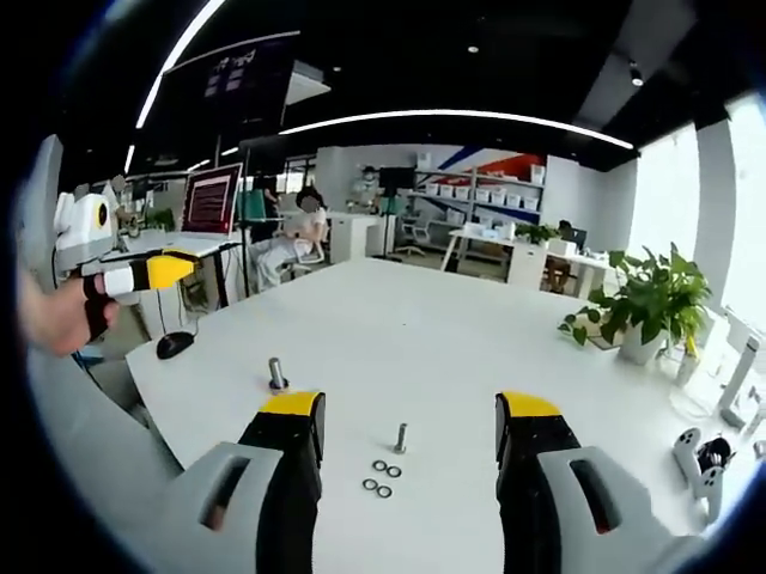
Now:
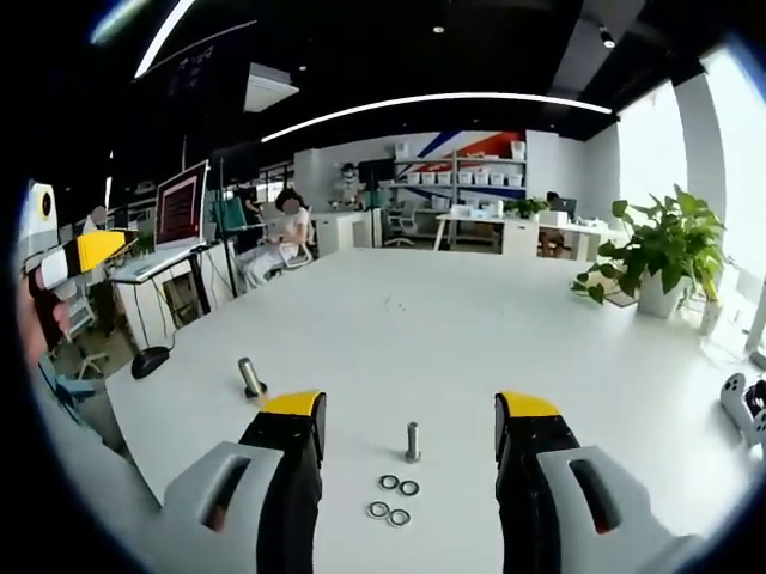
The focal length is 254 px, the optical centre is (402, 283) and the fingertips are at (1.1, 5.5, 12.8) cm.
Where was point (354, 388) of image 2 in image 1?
[357, 387]
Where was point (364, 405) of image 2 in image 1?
[366, 405]
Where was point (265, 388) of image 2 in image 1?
[286, 383]
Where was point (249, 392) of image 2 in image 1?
[273, 385]
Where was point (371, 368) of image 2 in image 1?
[374, 375]
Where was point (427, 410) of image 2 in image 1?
[419, 414]
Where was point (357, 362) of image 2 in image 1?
[362, 369]
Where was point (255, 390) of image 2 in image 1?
[279, 384]
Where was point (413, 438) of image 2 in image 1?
[402, 435]
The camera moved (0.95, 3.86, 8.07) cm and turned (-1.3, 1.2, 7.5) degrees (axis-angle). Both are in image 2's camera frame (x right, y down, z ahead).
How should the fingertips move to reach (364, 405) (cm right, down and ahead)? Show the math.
In image 1: (366, 405)
Lens distortion: too large to triangulate
Estimated depth: about 27.9 cm
Right of the camera: about -4.7 cm
Down from the camera: about 14.9 cm
Offset = (right, down, depth) - fingertips = (-4.7, 14.9, 27.9) - (1.1, 5.5, 12.8) = (-5.8, 9.4, 15.1) cm
Between the fingers? no
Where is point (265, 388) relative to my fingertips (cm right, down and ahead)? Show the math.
In image 1: (286, 383)
Lens distortion: too large to triangulate
Estimated depth: about 27.8 cm
Right of the camera: about -18.2 cm
Down from the camera: about 13.9 cm
Offset = (right, down, depth) - fingertips = (-18.2, 13.9, 27.8) - (1.1, 5.5, 12.8) = (-19.3, 8.4, 15.0) cm
Between the fingers? no
